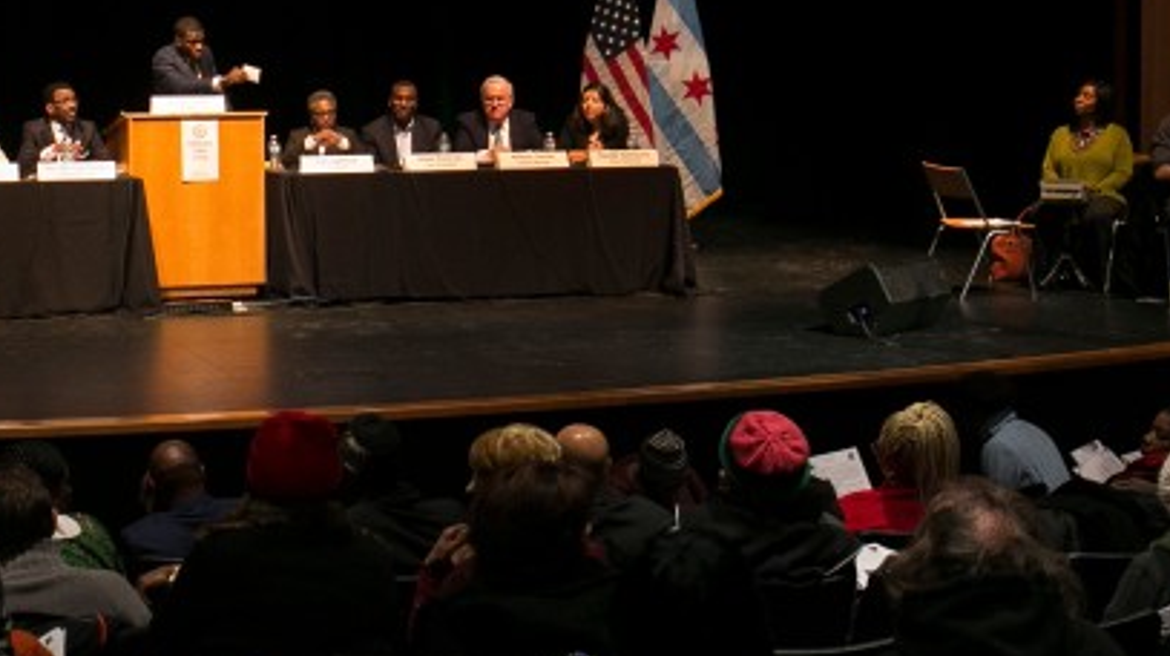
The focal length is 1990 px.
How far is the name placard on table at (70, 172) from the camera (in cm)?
880.5
